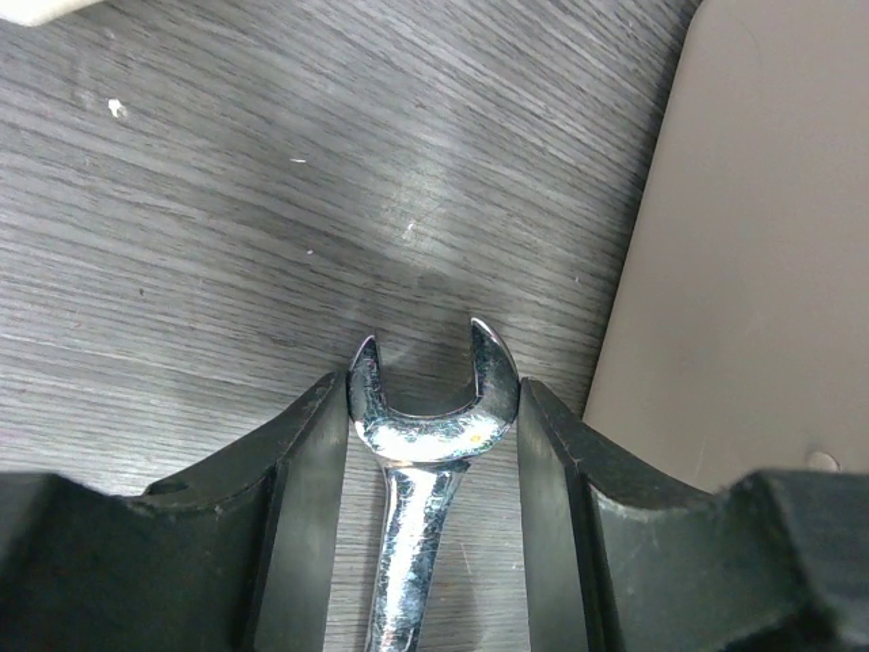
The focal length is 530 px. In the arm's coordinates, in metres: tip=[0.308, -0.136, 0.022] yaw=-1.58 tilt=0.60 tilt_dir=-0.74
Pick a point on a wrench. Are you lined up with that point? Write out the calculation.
Wrench: at (424, 454)
Spot straight below the gripper: (426, 388)
Gap right in the picture ≈ -0.007 m
Gap up in the picture ≈ -0.012 m
Picture right, in the arm's axes = (cos(yaw), sin(yaw)) = (cos(-1.58), sin(-1.58)) = (-0.009, -1.000)
Picture up, in the arm's axes = (-sin(yaw), cos(yaw)) = (1.000, -0.009)
Move = gap right · picture right + gap up · picture up = -0.007 · (-0.009, -1.000) + (-0.012) · (1.000, -0.009) = (-0.012, 0.007) m
Goal = tip + move = (0.308, -0.136) + (-0.012, 0.007) = (0.296, -0.129) m
Length of the move = √((-0.012)² + 0.007²) = 0.014 m
Lined up (within 0.02 m)? 0.014 < 0.02, so yes
